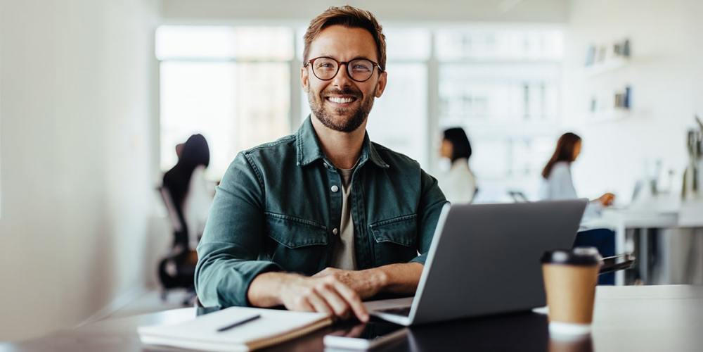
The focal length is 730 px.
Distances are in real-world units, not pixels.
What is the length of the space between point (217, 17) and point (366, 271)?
6.05 m

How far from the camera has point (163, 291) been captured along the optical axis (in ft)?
19.3

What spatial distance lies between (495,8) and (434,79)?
0.92 meters

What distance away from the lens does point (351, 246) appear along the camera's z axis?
5.42 ft

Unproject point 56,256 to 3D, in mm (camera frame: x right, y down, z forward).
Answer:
(-1601, 437, 3969)

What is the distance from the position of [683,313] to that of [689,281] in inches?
133

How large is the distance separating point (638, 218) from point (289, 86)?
376 cm

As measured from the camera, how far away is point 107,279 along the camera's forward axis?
16.9ft

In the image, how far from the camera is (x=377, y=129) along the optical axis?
7582 millimetres

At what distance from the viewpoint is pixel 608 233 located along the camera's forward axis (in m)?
2.19

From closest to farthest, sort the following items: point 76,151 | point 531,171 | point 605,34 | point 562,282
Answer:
point 562,282 → point 76,151 → point 605,34 → point 531,171

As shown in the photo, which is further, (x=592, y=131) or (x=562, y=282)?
(x=592, y=131)

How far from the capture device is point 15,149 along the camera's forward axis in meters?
3.34

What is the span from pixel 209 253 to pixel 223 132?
19.8 ft

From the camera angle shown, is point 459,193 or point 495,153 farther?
point 495,153

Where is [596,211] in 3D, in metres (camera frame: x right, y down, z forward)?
(1.72, 0.25, 5.12)

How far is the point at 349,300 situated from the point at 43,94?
10.4 ft

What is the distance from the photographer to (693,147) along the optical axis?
461cm

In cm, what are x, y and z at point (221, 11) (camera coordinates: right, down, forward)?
(-123, -156, 695)

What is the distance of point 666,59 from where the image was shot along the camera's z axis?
5379mm

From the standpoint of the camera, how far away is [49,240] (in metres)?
3.84

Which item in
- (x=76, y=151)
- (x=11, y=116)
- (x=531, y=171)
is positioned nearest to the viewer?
(x=11, y=116)
